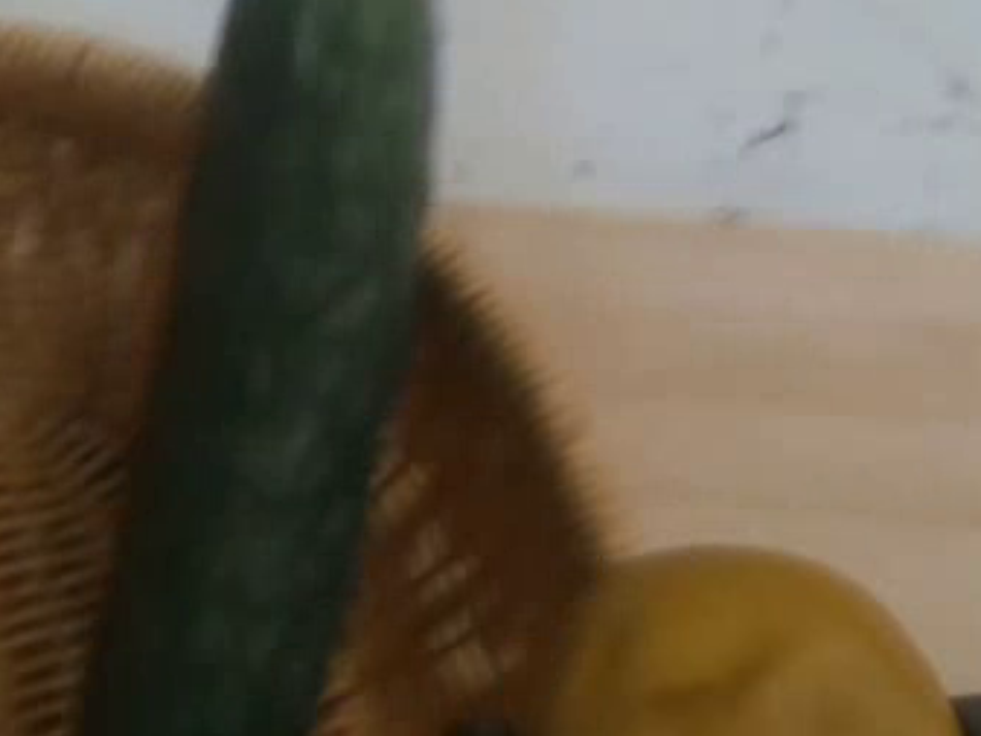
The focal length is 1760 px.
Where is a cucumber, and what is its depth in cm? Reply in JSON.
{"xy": [289, 333], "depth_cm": 26.8}
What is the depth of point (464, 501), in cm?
30.5
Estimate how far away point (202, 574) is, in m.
0.266
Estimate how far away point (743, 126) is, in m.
0.402
